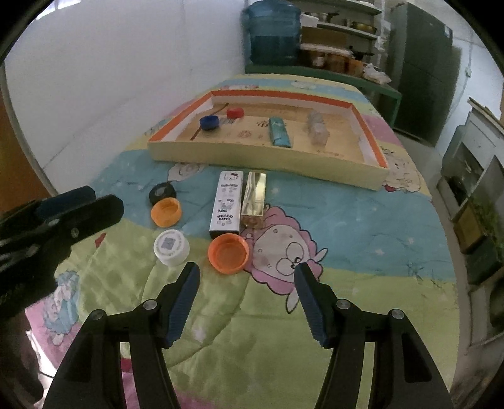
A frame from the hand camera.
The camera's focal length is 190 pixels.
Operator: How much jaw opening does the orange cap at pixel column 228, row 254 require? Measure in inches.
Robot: Best guess: 1.3 inches.
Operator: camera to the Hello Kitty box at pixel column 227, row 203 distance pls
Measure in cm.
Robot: Roughly 17.4 centimetres.
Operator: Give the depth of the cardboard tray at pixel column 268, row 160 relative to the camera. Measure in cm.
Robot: Depth: 20.3 centimetres.
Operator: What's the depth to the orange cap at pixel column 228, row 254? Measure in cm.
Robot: About 14.6 centimetres from the camera.
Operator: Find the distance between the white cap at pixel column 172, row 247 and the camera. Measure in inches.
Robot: I'd estimate 5.8 inches.
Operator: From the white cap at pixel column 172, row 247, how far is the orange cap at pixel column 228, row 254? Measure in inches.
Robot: It comes to 1.8 inches.
